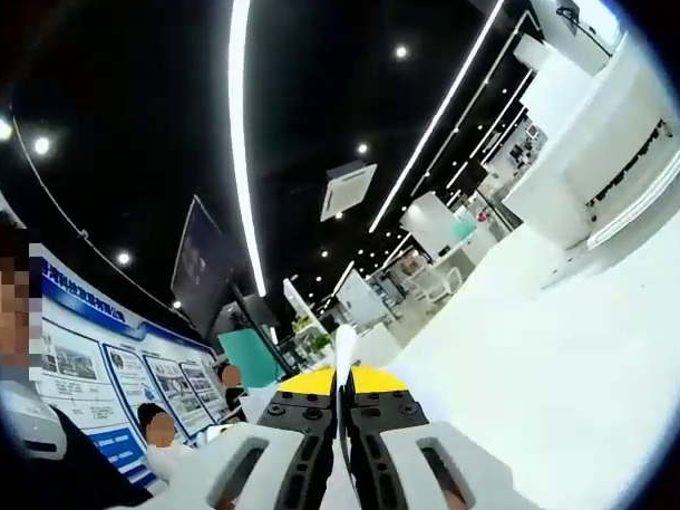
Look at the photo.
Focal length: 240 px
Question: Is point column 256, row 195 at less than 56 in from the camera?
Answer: nope

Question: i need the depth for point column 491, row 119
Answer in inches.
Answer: About 183 in from the camera.

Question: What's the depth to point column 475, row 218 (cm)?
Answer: It's roughly 369 cm from the lens.

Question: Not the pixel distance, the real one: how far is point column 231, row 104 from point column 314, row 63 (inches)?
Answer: About 43 in apart.

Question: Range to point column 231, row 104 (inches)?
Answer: Maybe 53 in.

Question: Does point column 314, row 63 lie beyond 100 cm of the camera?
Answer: yep

